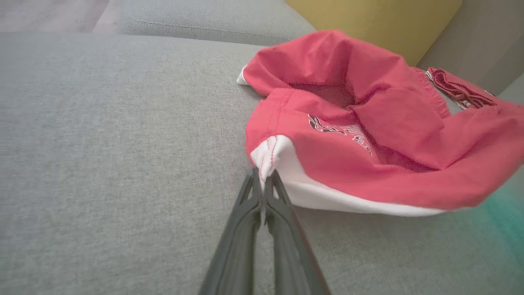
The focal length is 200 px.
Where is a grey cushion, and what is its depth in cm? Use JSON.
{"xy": [250, 21], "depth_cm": 49.2}
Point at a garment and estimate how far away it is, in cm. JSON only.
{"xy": [355, 94], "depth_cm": 18.5}
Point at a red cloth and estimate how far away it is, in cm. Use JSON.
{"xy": [461, 89], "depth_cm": 33.9}
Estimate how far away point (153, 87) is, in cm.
18.6
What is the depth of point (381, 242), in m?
0.140
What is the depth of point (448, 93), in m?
0.359
